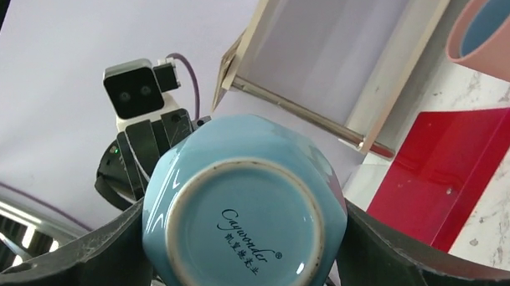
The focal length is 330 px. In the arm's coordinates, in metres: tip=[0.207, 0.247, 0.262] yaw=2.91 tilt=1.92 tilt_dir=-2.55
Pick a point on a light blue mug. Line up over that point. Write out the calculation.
Light blue mug: pixel (245, 213)
Where the gripper would land: below the image
Offset right in the image ≈ 0.006 m
Offset up in the image ≈ -0.052 m (measured parallel to the ground, though from here the point appears above the landing spot)
Image right, in the arm's axes = (cos(yaw), sin(yaw)) = (cos(2.91), sin(2.91)) = (-0.973, 0.230)
Image up, in the arm's axes = (-sin(yaw), cos(yaw)) = (-0.230, -0.973)
Move = offset right × image right + offset up × image up = 0.006 × (-0.973, 0.230) + (-0.052) × (-0.230, -0.973) = (0.006, 0.052) m
Target = tip + move = (0.207, 0.247) + (0.006, 0.052) = (0.213, 0.299) m
Length of the move = √(0.006² + 0.052²) = 0.052 m
Lined up before moving (within 0.02 m)? 0.052 ≥ 0.02, so no
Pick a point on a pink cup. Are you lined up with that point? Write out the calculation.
Pink cup: pixel (477, 32)
Where the gripper would land: below the image
Offset right in the image ≈ 0.213 m
Offset up in the image ≈ 0.160 m
Image right, in the arm's axes = (cos(yaw), sin(yaw)) = (cos(2.91), sin(2.91)) = (-0.973, 0.230)
Image up, in the arm's axes = (-sin(yaw), cos(yaw)) = (-0.230, -0.973)
Move = offset right × image right + offset up × image up = 0.213 × (-0.973, 0.230) + 0.160 × (-0.230, -0.973) = (-0.244, -0.107) m
Target = tip + move = (0.207, 0.247) + (-0.244, -0.107) = (-0.037, 0.140) m
Length of the move = √((-0.244)² + (-0.107)²) = 0.266 m
Lined up (within 0.02 m)? 0.266 ≥ 0.02, so no
